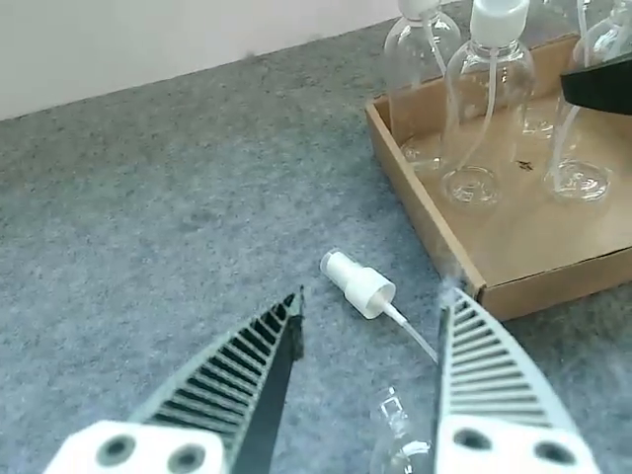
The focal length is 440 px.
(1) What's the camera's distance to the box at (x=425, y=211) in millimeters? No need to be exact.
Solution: 228 millimetres
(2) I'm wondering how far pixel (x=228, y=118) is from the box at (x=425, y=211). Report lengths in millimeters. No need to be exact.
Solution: 216 millimetres
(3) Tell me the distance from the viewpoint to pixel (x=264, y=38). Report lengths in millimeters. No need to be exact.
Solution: 420 millimetres
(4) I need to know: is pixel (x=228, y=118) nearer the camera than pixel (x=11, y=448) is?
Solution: No
